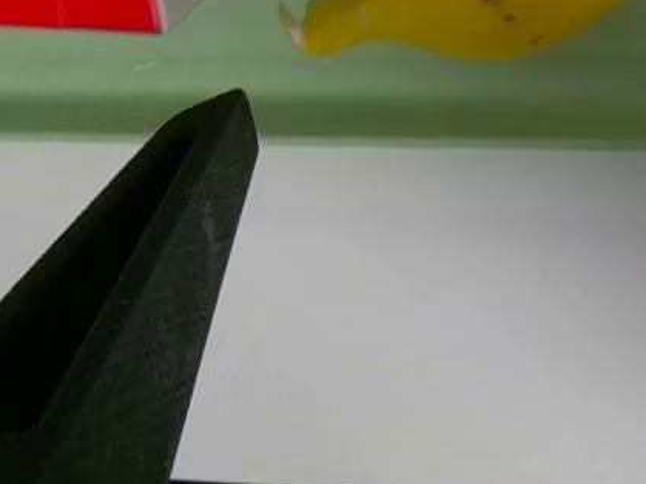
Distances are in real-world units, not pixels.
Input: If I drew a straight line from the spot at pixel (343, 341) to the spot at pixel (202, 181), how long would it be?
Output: 200 millimeters
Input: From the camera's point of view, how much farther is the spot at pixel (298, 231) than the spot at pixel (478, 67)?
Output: About 49 millimeters further away.
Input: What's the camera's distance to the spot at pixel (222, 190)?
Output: 114 millimeters or so.
